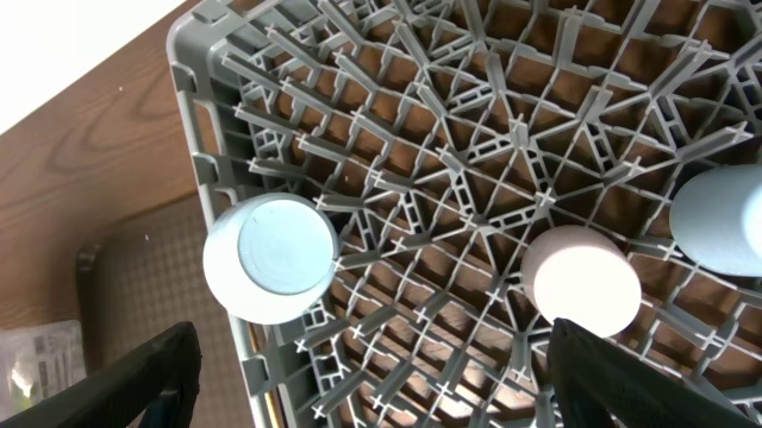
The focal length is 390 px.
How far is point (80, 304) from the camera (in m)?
0.547
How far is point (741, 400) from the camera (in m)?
0.274
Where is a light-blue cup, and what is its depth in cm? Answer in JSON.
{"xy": [726, 220], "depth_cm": 21.4}
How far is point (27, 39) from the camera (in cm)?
48.6
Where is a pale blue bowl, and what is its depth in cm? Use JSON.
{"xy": [268, 258], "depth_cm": 31.5}
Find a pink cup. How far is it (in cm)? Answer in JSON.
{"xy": [585, 285], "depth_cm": 22.8}
